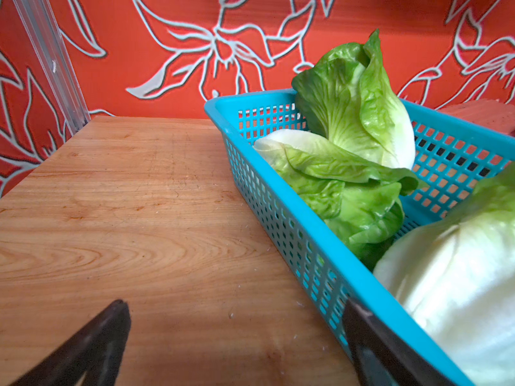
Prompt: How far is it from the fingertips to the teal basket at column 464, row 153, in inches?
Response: 11.4

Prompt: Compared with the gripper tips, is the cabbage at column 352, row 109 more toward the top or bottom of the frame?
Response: top

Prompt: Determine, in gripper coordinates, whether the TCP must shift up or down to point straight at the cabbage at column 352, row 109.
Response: up

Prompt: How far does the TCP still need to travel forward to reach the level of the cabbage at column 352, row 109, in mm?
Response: 178

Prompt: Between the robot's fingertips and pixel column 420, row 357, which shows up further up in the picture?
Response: the robot's fingertips

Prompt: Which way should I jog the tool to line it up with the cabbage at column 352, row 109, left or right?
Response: right

